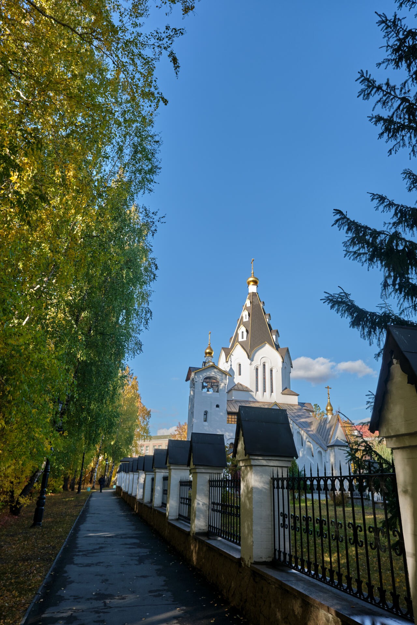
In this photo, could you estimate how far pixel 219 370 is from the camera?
4088 centimetres

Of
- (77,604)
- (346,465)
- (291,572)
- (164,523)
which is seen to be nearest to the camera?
(291,572)

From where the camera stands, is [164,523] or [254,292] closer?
[164,523]

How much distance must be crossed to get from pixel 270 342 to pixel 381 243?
136ft

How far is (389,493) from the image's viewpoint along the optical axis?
11.3 feet

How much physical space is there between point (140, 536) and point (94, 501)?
16548mm

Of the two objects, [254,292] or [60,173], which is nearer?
[60,173]

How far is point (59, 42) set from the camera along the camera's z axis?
594 centimetres

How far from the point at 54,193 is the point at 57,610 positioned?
612 cm

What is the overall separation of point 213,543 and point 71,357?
7040 millimetres

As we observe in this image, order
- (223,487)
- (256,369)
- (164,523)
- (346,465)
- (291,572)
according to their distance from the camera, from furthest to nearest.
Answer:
(256,369), (346,465), (164,523), (223,487), (291,572)

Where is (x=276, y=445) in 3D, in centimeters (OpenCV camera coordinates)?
(86, 168, 503)

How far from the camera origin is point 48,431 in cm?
749

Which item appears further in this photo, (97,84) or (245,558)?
(97,84)

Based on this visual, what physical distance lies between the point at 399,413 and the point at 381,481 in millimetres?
692

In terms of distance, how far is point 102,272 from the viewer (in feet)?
39.0

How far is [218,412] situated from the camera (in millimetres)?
39531

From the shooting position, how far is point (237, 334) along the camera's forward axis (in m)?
51.5

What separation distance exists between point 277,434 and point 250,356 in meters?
43.6

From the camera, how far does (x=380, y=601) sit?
9.77ft

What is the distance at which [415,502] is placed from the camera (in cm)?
241

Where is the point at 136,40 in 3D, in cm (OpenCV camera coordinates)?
(-103, -390, 573)

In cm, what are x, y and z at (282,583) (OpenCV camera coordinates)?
(72, 265, 390)
